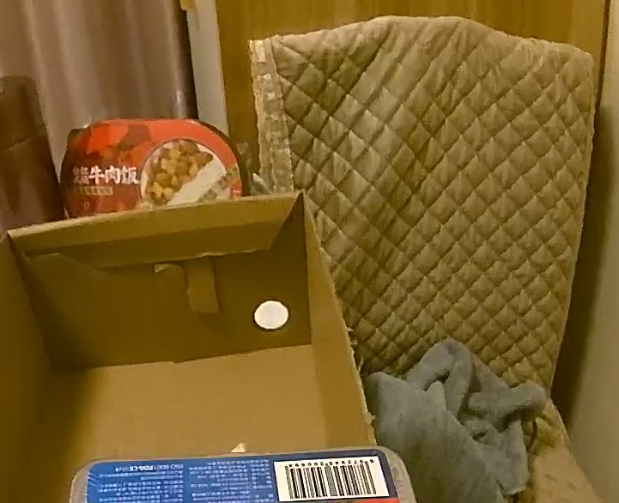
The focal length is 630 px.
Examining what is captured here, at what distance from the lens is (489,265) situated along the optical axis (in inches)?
31.20

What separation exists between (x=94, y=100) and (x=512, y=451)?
3.931 ft

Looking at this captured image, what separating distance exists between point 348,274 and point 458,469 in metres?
0.259

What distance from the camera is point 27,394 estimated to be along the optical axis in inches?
16.27

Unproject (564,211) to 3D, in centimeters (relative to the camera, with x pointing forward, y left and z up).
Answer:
(77.7, -32.2, 6.2)

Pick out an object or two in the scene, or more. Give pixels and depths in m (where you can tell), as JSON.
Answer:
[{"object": "beige quilted cover", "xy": [433, 172], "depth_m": 0.741}, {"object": "grey-blue crumpled cloth", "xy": [459, 421]}]

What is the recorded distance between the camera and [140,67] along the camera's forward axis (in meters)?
1.496

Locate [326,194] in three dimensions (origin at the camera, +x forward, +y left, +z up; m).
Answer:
(0.721, -0.020, 0.064)

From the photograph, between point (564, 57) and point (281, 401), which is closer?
point (281, 401)

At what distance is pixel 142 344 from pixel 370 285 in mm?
363

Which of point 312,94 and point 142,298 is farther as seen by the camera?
point 312,94

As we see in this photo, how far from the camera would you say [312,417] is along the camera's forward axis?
42.7cm

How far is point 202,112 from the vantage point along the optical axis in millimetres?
1352

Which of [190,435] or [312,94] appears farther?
[312,94]

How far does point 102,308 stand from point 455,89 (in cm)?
46.5

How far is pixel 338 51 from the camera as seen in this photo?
0.673 meters

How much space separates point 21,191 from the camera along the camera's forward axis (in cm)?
59.9

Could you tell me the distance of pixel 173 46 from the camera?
4.704ft
